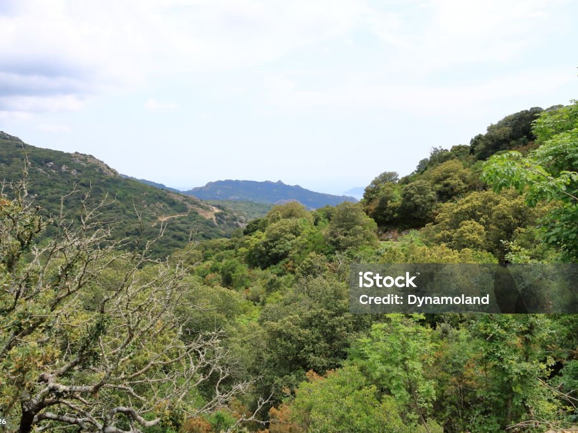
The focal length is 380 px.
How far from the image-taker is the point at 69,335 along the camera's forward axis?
6572mm

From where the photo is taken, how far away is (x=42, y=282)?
230 inches

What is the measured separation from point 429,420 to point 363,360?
3484 millimetres

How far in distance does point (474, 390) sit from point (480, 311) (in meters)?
2.49

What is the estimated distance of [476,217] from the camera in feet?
74.7

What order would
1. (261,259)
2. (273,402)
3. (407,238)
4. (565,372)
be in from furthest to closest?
(261,259) → (407,238) → (273,402) → (565,372)

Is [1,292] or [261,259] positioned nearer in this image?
[1,292]

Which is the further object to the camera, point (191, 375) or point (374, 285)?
point (374, 285)

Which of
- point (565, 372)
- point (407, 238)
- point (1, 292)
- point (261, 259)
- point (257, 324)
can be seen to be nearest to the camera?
point (1, 292)

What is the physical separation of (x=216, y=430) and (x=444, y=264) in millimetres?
11159

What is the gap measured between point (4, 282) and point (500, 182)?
7478mm

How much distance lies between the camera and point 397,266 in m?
16.9

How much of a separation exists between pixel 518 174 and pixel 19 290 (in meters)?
7.71

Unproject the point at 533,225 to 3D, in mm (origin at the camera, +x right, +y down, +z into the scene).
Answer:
(12708, 476, 19863)

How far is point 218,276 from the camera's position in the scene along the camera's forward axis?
40351mm

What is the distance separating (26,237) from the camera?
221 inches

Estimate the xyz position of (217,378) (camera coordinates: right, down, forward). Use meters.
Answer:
(-3.78, 8.56, 19.98)

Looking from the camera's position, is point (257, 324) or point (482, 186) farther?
point (482, 186)

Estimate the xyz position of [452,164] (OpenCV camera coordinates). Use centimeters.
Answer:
(1600, -511, 3725)

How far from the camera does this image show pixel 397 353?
380 inches

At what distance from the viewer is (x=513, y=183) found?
611cm

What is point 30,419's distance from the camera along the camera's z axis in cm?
495

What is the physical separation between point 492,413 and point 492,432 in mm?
565
